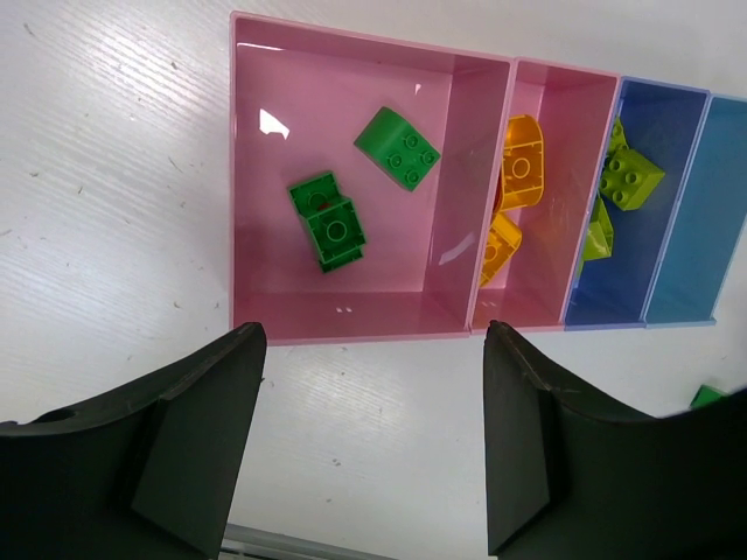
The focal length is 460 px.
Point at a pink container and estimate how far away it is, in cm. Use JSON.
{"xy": [309, 84], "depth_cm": 28.5}
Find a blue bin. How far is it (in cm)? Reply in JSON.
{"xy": [662, 116], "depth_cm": 32.4}
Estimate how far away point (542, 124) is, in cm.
33.6
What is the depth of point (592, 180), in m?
0.290
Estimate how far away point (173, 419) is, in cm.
9.2
